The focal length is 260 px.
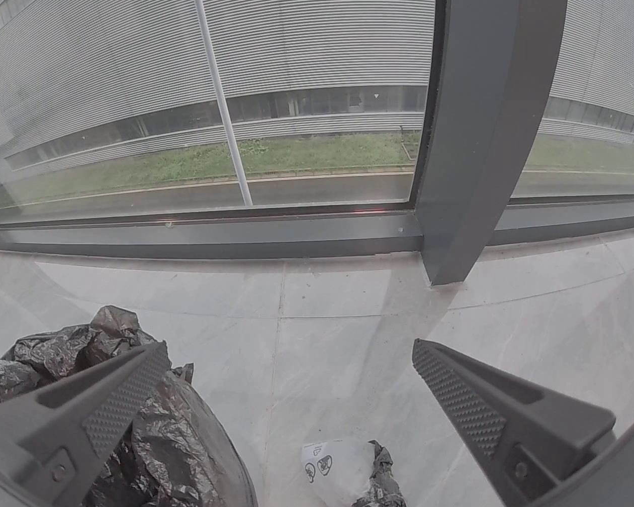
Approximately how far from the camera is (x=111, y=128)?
0.36 m

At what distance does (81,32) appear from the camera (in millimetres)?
218

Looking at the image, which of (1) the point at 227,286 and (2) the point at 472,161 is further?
(1) the point at 227,286

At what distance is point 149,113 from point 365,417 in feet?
1.90

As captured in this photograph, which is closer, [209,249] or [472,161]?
[472,161]

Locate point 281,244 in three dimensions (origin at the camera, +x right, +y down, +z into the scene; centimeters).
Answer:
(-6.3, -1.5, 46.3)

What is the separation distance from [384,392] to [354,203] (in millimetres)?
325

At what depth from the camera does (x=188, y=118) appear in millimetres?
364

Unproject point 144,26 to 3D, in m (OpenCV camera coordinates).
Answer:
(-0.248, -0.328, 0.240)

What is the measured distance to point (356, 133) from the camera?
0.40 metres

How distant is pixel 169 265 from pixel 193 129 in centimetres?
27.7

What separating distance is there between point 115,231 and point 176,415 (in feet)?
1.79

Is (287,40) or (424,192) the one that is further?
(424,192)

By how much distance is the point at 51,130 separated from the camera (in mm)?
338

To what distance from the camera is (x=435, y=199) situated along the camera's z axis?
0.39 metres

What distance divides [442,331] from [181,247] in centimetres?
48.8

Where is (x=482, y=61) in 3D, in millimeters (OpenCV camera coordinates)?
(185, -194, 209)

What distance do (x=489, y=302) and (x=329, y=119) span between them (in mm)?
413

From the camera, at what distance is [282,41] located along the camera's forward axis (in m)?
0.29

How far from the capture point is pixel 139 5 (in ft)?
0.70

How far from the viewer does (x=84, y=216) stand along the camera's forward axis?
516 mm
